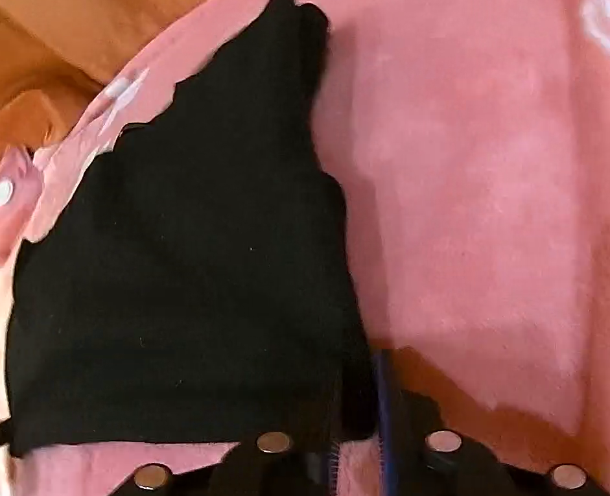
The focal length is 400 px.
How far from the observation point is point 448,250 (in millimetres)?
134

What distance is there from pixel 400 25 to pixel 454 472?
0.782 feet

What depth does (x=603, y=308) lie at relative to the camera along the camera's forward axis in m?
0.09

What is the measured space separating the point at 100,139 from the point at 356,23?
0.44 metres

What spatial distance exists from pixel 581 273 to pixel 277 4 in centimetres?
24.0

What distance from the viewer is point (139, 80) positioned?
0.54 meters

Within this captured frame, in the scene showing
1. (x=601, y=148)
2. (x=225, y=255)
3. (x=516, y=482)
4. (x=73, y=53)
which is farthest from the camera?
(x=73, y=53)

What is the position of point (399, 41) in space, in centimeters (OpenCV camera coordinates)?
(5.1, -12.2, 20.6)

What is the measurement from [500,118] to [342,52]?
130mm

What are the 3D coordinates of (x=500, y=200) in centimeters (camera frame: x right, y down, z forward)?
(6.9, -1.8, 12.9)

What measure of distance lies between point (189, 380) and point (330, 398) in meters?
0.09

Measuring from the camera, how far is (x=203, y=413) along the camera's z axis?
15.0 centimetres

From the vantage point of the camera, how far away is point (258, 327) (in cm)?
15.2

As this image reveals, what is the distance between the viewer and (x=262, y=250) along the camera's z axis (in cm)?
16.6

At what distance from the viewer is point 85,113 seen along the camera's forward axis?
0.59 metres

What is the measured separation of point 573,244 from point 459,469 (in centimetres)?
8.4

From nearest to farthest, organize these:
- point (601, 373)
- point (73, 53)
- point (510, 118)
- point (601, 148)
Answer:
point (601, 373) → point (601, 148) → point (510, 118) → point (73, 53)

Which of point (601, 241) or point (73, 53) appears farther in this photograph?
point (73, 53)

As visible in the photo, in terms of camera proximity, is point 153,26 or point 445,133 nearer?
point 445,133

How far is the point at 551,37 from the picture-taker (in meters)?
0.14

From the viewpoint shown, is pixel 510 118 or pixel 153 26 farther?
pixel 153 26

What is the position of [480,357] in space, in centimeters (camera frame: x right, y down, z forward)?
(5.4, 3.4, 11.1)

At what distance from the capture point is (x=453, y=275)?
12.9cm
